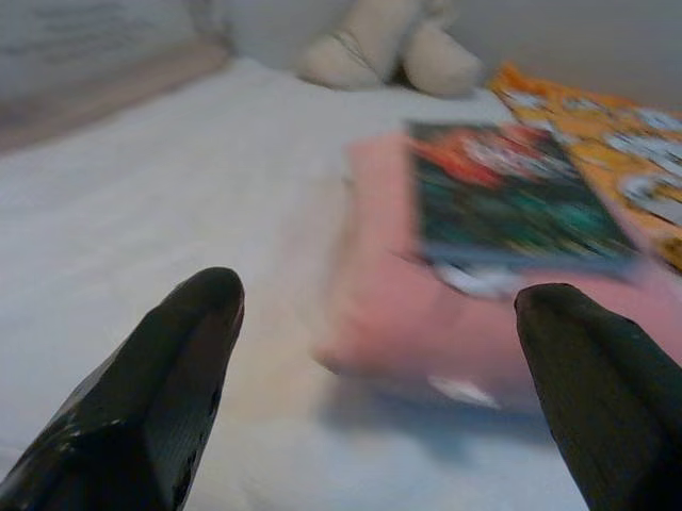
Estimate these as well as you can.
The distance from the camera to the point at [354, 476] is 28.2 cm.
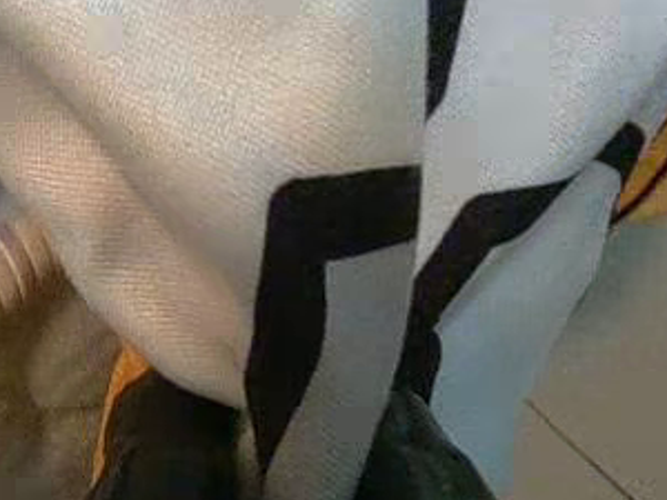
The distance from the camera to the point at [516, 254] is 9.5 cm.
